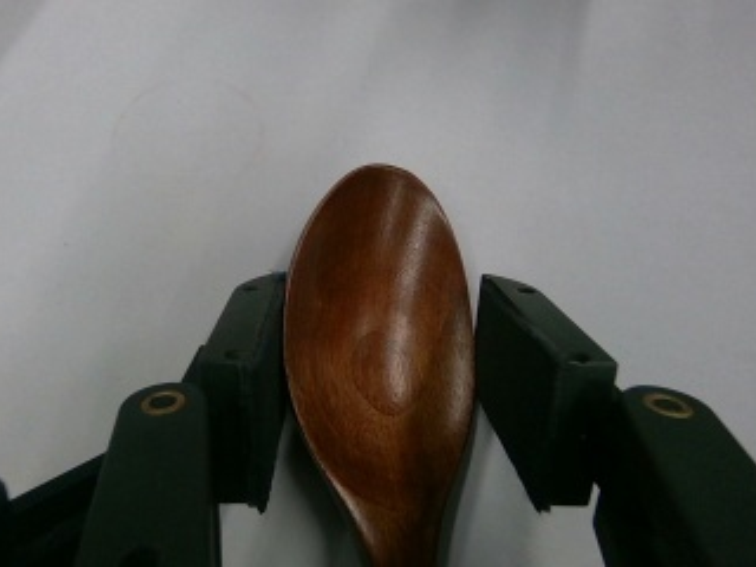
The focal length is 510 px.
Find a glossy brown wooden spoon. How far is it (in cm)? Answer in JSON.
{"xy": [376, 303], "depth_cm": 8.9}
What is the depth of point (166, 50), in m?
0.147
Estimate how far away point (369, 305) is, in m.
0.089
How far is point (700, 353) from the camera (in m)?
0.112
